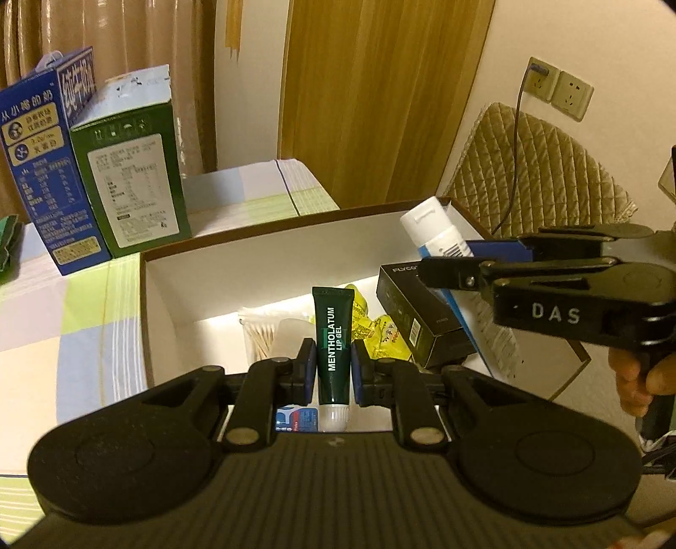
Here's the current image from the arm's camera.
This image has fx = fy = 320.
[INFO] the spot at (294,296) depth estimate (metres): 0.362
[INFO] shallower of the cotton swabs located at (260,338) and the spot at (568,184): cotton swabs located at (260,338)
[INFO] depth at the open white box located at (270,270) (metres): 0.315
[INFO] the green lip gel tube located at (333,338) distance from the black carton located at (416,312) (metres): 0.177
